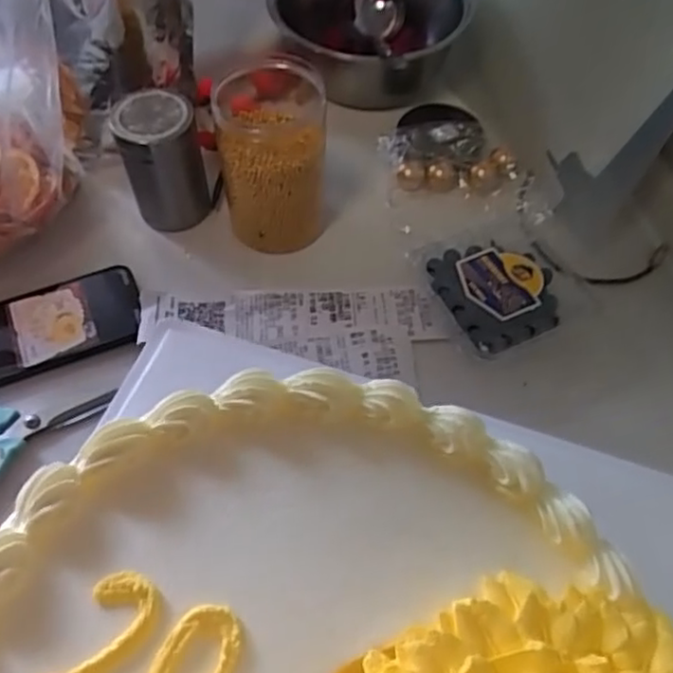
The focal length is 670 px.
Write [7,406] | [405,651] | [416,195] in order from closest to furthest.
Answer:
[405,651], [7,406], [416,195]

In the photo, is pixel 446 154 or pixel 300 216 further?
pixel 446 154

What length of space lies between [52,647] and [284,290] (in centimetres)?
38.1

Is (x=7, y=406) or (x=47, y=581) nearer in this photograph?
(x=47, y=581)

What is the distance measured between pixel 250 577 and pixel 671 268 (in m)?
0.507

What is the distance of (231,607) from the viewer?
0.204m

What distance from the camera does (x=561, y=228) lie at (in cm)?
59.6

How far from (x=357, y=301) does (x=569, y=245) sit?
0.201 m

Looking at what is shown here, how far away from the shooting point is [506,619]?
0.659 ft

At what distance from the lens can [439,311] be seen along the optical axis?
1.773ft

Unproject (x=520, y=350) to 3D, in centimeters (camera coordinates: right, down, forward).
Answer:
(13.7, 1.0, 50.1)

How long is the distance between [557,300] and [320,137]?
0.230 meters

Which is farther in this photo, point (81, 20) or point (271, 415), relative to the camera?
point (81, 20)

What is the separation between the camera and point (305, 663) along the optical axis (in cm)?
19.9

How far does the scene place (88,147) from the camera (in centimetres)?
61.3

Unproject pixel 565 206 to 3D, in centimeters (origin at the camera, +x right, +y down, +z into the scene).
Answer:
(20.0, -11.4, 59.0)

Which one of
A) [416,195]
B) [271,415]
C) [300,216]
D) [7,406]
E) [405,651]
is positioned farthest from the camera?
[416,195]

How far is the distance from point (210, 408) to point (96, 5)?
1.422 ft

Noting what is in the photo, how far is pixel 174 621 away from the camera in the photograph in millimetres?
200

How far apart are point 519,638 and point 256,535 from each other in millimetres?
86

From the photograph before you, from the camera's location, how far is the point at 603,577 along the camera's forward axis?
0.211 m

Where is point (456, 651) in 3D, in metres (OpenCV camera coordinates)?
(0.034, 0.090, 0.193)

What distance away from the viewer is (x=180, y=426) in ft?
0.749
